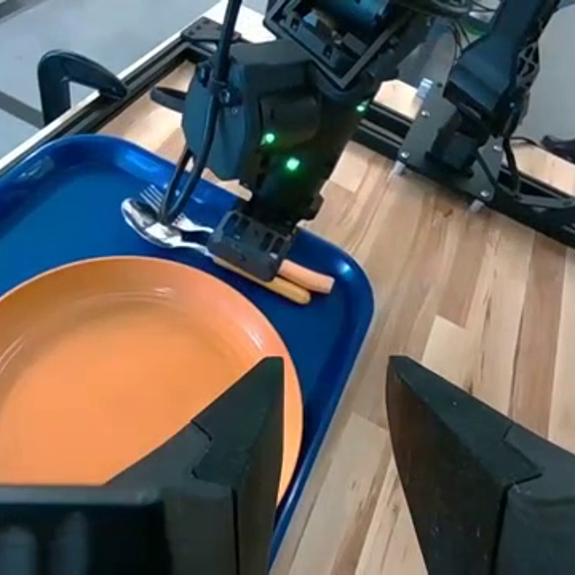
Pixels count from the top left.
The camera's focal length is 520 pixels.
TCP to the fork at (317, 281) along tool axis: 36.8 cm
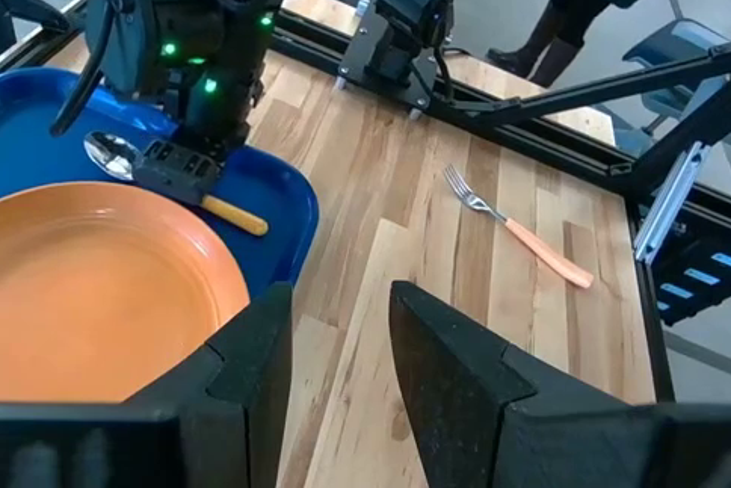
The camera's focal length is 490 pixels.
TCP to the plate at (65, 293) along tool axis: 25.1 cm
